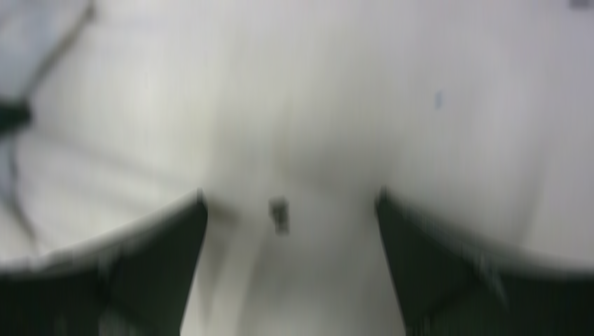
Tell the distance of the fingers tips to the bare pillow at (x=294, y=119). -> 1.6 inches.
